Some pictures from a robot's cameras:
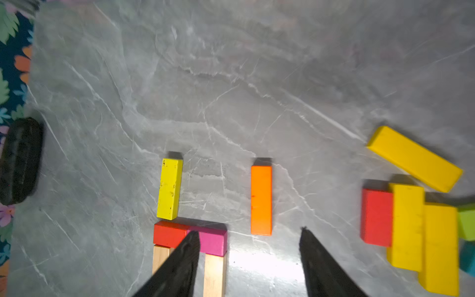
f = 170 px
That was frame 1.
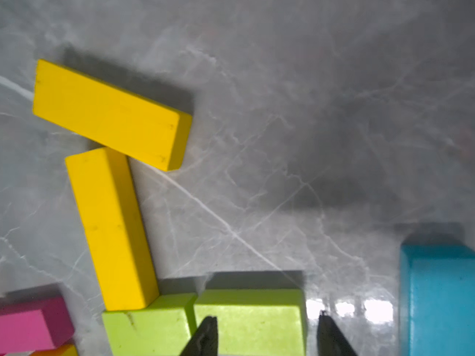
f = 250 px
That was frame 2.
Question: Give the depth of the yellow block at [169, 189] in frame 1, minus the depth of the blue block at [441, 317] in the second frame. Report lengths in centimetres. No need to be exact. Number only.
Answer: 15

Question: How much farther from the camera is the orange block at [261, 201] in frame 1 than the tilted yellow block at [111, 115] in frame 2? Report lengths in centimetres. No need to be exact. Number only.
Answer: 10

